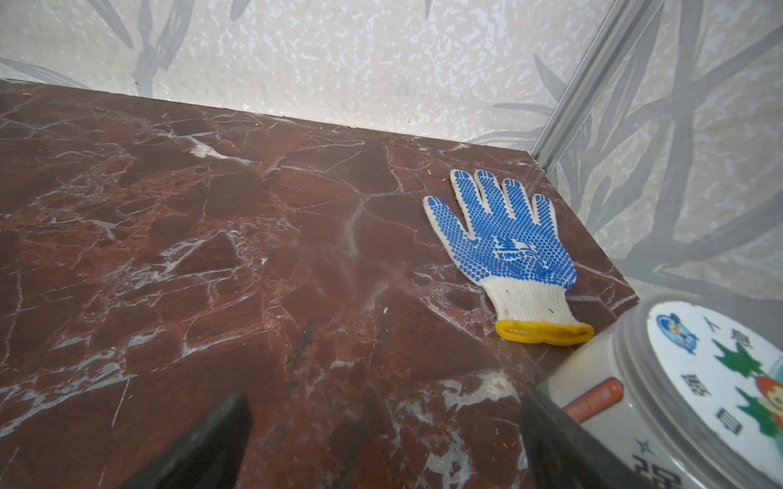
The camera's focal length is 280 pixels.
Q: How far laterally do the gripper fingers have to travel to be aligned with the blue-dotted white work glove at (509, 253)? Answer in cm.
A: Something like 12.5 centimeters right.
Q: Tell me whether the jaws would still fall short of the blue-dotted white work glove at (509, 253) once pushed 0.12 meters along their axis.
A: Yep.
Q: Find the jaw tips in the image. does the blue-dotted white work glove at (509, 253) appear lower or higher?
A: In the image, the blue-dotted white work glove at (509, 253) appears higher than the jaw tips.
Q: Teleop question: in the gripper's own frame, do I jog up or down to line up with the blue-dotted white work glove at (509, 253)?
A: Move down.
